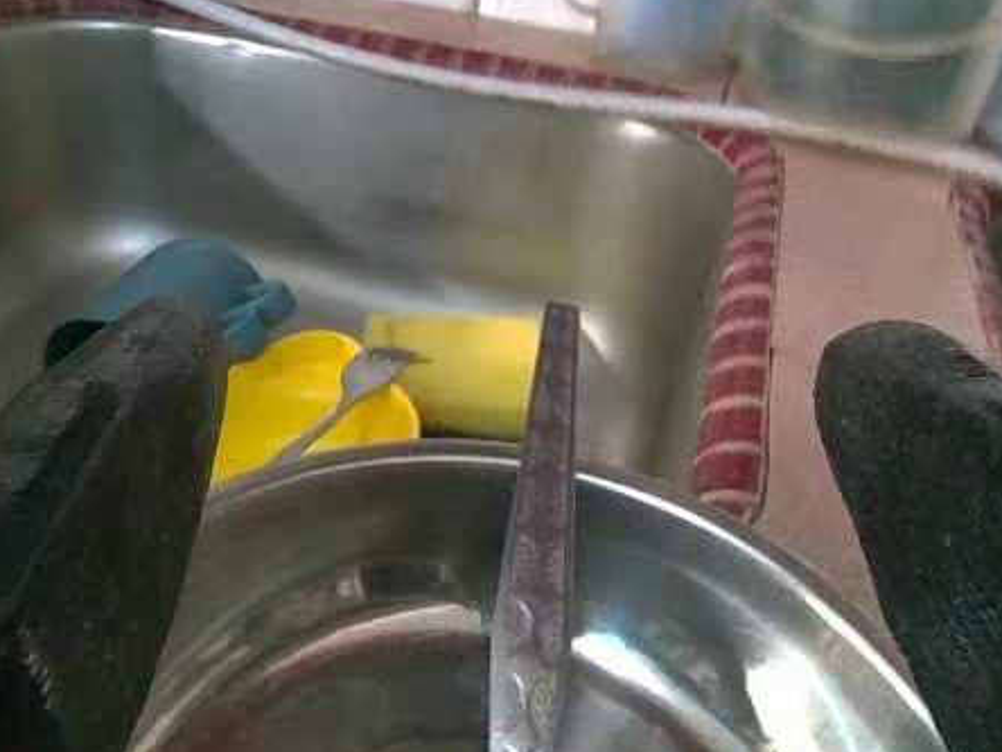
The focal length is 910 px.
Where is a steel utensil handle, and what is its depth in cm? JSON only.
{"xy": [535, 558], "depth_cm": 15.2}
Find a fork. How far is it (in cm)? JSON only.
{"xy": [373, 369], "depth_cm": 39.1}
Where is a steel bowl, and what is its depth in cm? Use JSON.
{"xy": [739, 716], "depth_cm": 15.2}
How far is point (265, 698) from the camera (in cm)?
15.5
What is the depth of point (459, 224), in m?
0.487
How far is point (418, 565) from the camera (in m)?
0.168
